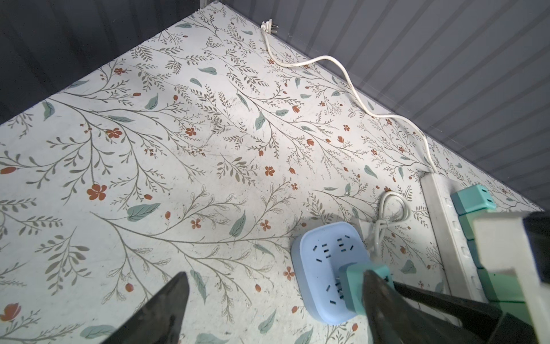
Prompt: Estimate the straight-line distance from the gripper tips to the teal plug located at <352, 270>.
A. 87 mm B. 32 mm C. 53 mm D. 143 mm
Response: D

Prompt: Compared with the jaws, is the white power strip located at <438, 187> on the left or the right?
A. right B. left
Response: A

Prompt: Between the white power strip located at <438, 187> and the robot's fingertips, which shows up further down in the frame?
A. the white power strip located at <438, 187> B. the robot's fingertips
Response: B

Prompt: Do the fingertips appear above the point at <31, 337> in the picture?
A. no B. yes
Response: B

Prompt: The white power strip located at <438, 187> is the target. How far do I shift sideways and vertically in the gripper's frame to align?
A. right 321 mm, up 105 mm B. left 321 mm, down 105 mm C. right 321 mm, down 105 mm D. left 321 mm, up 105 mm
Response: C

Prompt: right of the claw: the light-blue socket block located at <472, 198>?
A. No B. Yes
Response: B

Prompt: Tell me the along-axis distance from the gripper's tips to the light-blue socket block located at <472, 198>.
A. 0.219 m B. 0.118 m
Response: A

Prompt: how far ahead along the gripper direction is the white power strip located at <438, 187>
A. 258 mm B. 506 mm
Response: A

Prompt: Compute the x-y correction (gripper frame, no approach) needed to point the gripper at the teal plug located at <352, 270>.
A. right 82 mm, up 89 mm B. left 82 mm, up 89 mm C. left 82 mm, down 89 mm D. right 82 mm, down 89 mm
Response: D

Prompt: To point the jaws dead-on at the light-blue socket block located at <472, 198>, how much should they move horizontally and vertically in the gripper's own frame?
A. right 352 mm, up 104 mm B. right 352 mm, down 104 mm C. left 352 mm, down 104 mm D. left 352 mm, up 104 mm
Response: B

